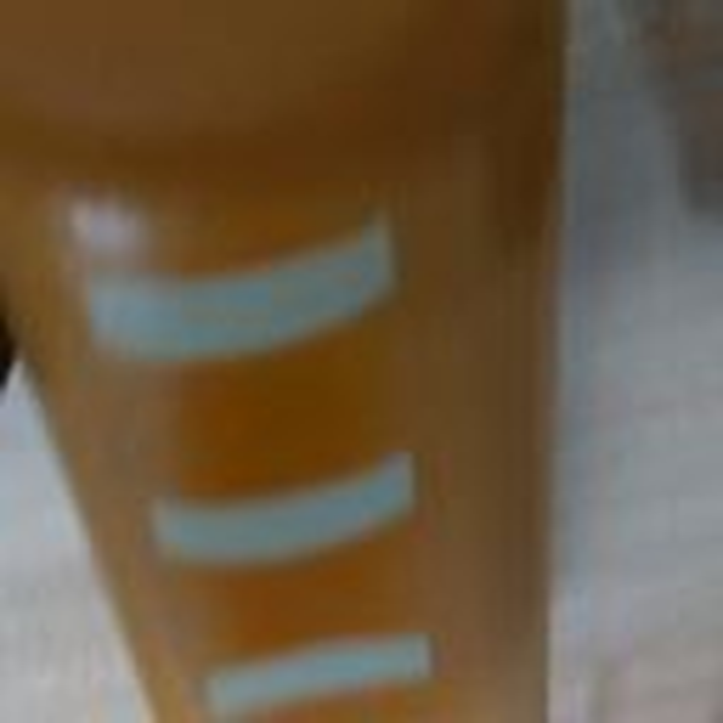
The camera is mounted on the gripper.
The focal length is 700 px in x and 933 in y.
What is the Euclidean distance between the spot at (691, 567) and the spot at (686, 211)? [centimetres] 4.2
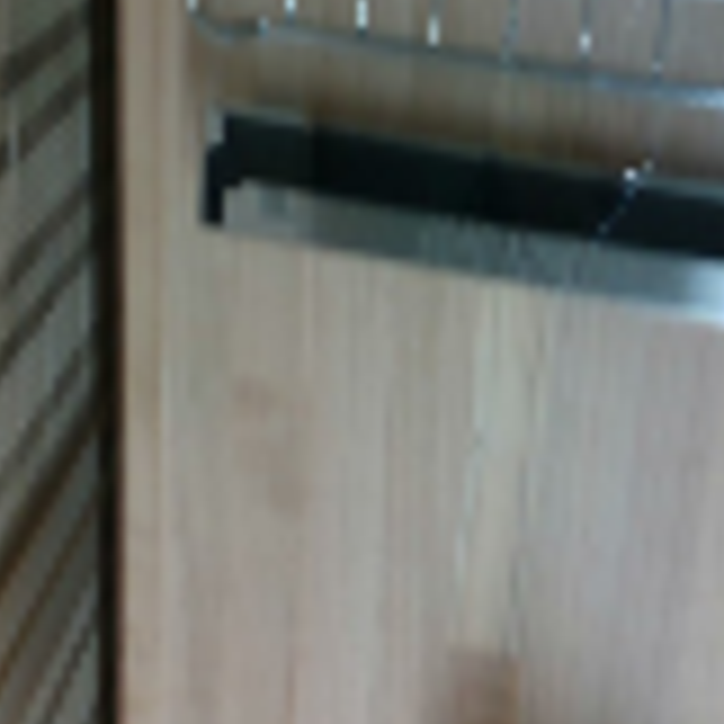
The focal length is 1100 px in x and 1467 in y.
What is the Euclidean distance between the spot at (201, 451) and the spot at (236, 424)? [centimetres] 1.8
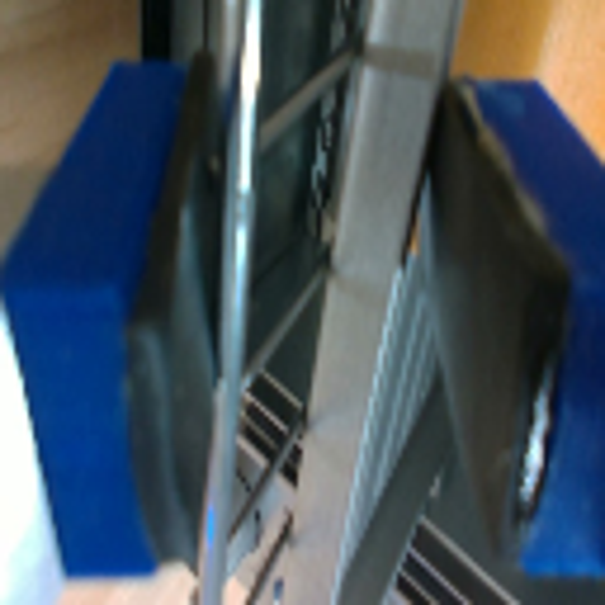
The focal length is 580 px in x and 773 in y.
What is the Euclidean distance between the spot at (333, 106) and the spot at (423, 522)? [centimetres] 15.7
